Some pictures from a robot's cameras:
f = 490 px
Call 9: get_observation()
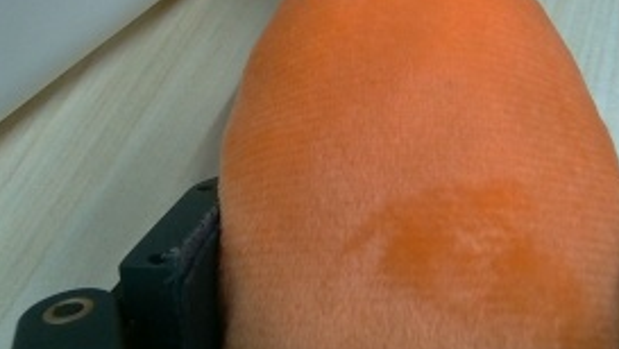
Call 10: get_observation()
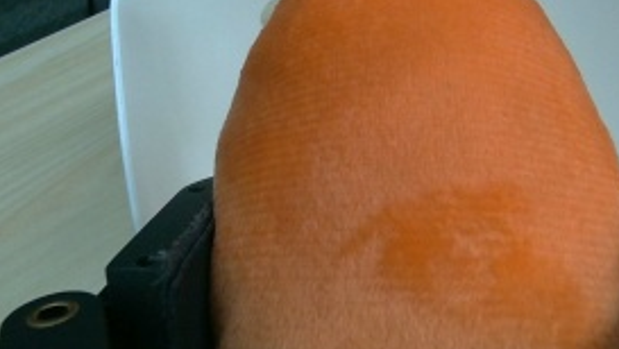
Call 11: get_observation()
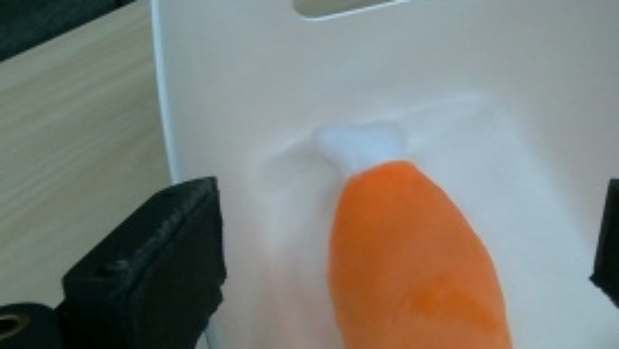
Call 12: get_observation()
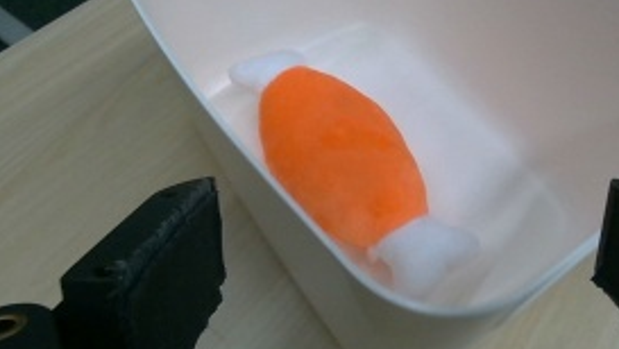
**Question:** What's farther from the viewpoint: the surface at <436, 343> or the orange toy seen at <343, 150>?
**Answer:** The orange toy seen at <343, 150>

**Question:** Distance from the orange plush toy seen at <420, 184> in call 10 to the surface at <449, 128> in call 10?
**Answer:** 8 mm

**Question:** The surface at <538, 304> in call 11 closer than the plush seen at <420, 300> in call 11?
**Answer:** Nope

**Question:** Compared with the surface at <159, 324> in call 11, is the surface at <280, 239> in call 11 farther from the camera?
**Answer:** Yep

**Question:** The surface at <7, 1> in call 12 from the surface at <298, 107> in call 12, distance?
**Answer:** 1524 mm

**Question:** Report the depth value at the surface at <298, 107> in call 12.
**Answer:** 284 mm

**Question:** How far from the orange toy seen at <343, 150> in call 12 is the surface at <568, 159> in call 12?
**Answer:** 140 mm

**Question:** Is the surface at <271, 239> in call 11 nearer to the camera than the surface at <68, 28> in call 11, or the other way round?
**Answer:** The surface at <271, 239> in call 11

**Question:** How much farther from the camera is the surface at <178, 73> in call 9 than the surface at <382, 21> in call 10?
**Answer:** 67 mm

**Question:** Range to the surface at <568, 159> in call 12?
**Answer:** 283 mm

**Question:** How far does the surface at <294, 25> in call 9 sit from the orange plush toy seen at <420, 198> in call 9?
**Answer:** 35 mm

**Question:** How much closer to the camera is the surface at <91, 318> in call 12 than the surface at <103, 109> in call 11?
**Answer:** 243 mm

